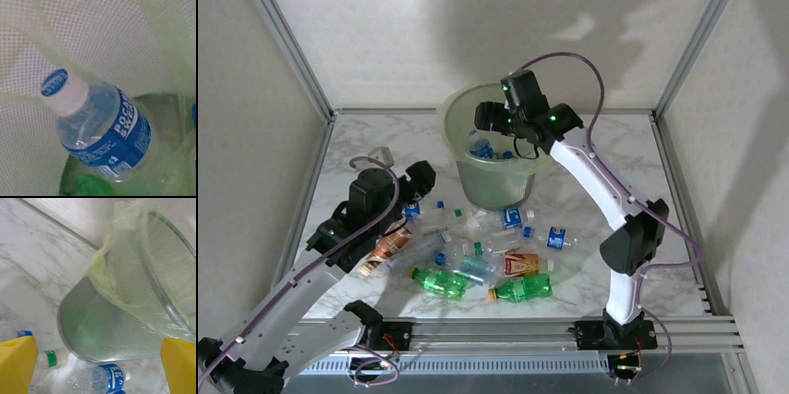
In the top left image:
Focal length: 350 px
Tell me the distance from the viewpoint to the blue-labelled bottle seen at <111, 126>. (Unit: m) 0.257 meters
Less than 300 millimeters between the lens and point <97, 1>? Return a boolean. True
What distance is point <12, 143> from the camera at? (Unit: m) 0.271 meters
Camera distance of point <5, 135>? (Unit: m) 0.260 meters
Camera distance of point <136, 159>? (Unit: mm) 280 millimeters
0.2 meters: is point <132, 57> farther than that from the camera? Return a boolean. True
